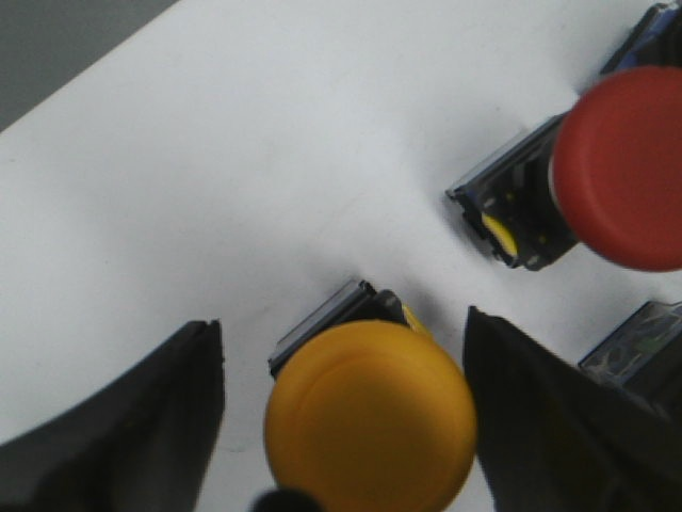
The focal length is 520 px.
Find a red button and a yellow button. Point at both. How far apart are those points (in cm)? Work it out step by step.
Red button: pixel (616, 164), depth ≈ 9.6 cm
Yellow button: pixel (370, 416), depth ≈ 9.2 cm
Difference across the image ≈ 6.4 cm
Depth difference = 9.6 - 9.2 = 0.4 cm
Distance = sqrt(difference across the image^2 + depth difference^2) = sqrt(6.4^2 + 0.4^2) = 6.4 cm
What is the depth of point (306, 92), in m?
0.169
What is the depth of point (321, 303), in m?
0.168
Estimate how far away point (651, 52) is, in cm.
14.4
